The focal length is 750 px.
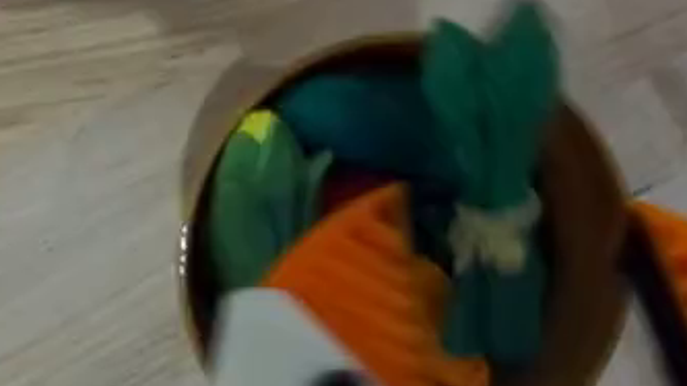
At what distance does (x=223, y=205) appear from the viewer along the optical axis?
0.22 meters

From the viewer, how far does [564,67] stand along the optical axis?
33.8 cm

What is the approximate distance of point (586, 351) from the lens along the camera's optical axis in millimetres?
240

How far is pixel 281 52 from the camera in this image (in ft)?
1.03

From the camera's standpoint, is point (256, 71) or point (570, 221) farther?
point (256, 71)

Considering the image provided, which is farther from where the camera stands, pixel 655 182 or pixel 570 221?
pixel 655 182

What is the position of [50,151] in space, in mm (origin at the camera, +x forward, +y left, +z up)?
(298, 116, 16)

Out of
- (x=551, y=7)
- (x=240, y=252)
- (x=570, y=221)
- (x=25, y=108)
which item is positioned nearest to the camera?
(x=240, y=252)

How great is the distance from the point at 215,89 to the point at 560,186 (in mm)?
144

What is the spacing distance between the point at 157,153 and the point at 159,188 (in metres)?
0.01

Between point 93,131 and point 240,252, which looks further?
point 93,131

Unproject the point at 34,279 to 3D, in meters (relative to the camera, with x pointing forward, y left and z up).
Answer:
(0.296, 0.123, -0.035)

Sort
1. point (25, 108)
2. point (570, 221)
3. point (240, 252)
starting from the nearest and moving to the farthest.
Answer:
point (240, 252), point (570, 221), point (25, 108)

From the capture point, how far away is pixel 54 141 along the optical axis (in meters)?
0.30

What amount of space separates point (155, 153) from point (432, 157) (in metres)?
0.12

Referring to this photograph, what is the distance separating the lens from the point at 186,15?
30.9 centimetres

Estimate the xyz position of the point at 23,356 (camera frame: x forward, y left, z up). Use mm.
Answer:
(294, 128, -65)

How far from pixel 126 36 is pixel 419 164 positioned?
0.463ft

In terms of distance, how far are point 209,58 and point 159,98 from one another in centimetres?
2.6

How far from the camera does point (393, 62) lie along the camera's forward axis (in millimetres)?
238

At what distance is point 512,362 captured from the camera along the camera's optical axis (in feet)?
0.81

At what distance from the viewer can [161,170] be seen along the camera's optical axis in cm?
30.5

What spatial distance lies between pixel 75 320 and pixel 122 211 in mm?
48
